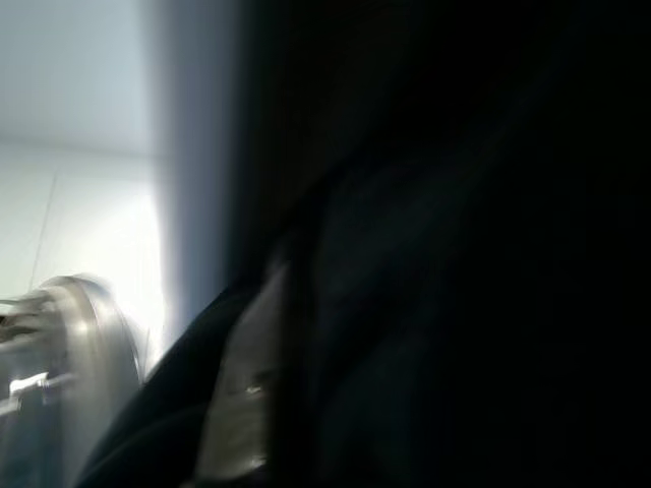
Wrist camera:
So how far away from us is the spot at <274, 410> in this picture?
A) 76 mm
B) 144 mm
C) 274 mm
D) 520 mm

A)

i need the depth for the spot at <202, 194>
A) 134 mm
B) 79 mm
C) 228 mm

A)

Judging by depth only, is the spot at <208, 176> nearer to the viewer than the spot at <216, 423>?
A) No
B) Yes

A)

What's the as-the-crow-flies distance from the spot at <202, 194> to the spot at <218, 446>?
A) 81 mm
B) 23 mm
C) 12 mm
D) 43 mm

A)

